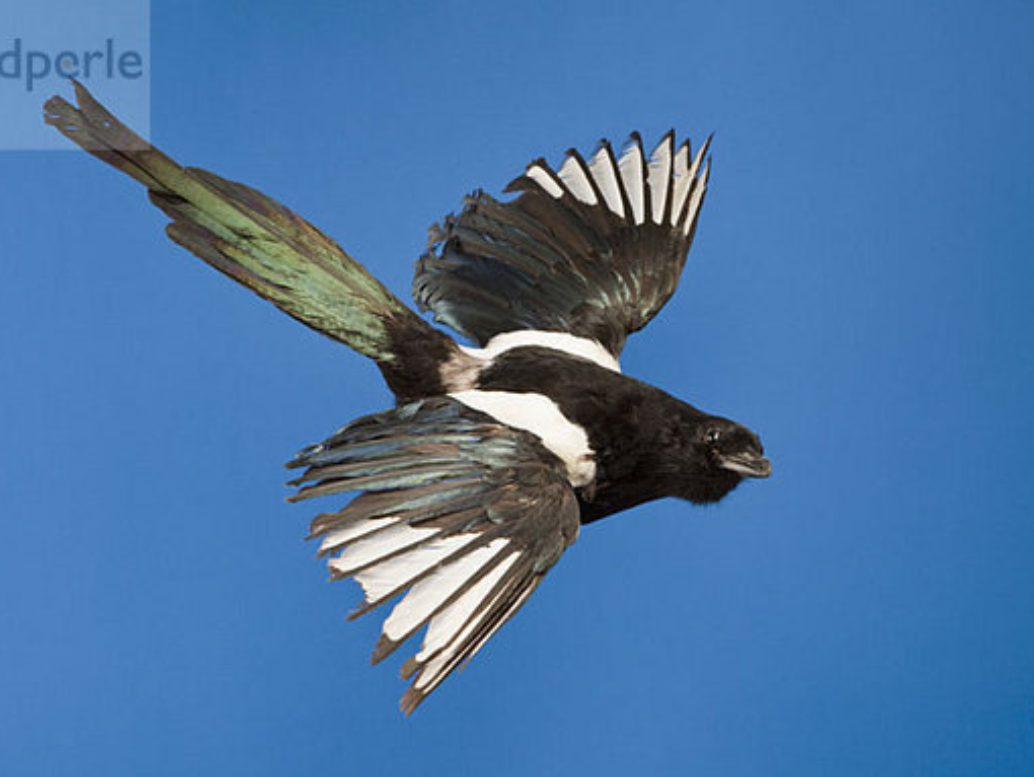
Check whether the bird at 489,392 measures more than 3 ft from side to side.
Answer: nope
